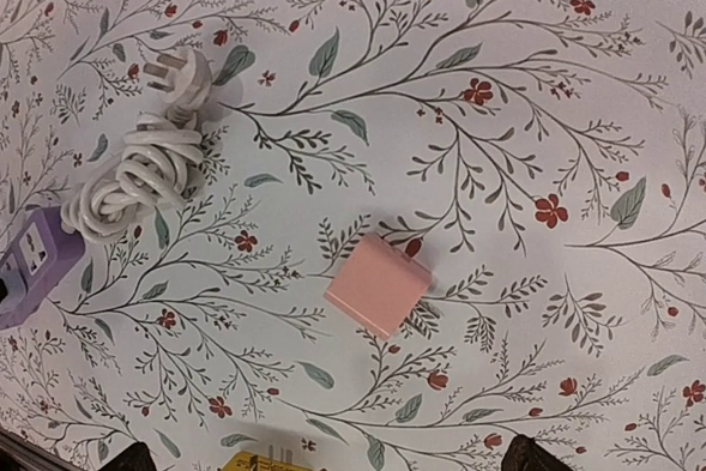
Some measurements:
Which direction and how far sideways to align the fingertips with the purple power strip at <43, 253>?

My estimate is 22.3 centimetres left.

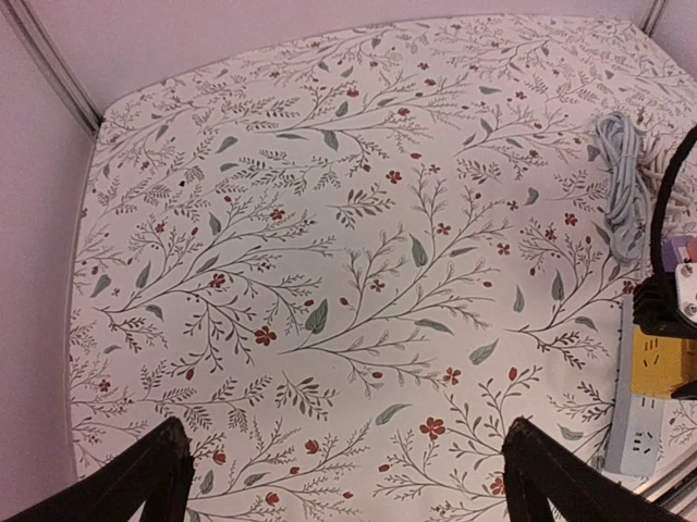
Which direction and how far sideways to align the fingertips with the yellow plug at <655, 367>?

My estimate is 23.6 centimetres right.

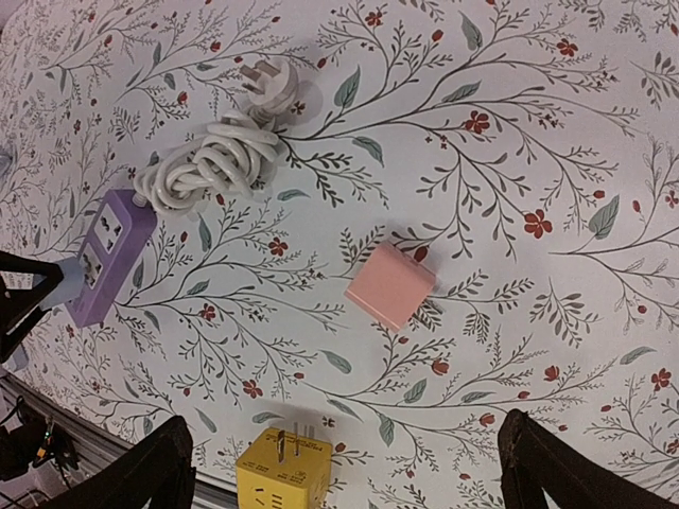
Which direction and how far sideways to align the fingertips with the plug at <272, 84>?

My estimate is 4.3 centimetres left.

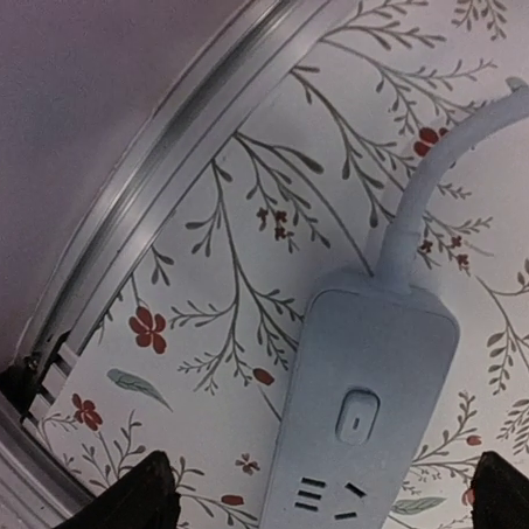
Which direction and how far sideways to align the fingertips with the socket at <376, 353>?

My estimate is 1.5 centimetres right.

